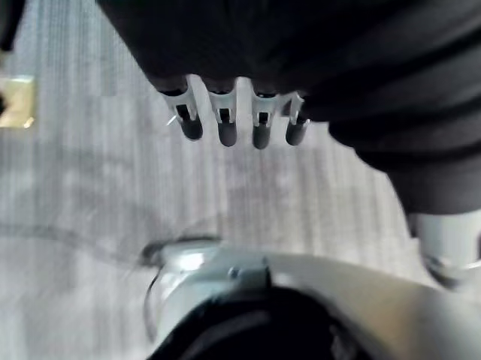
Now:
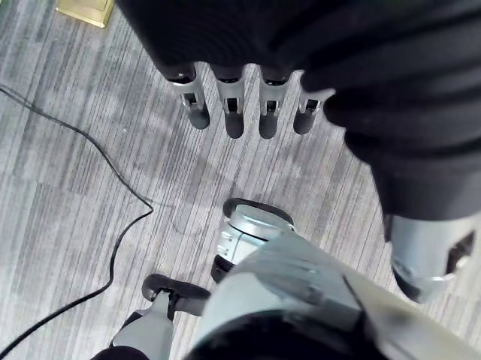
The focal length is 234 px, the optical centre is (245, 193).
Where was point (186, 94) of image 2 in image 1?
moved
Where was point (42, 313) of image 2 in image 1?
out of view
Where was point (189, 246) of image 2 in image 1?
hidden
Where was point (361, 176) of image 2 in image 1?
hidden
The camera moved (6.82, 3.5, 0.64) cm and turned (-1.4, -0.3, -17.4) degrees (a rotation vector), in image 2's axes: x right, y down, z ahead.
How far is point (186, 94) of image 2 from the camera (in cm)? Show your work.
Match in image 1: it moved, so can't triangulate
Depth ≈ 15.6 cm
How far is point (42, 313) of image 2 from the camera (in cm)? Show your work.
Match in image 1: out of view, so can't triangulate
Depth ≈ 60.8 cm
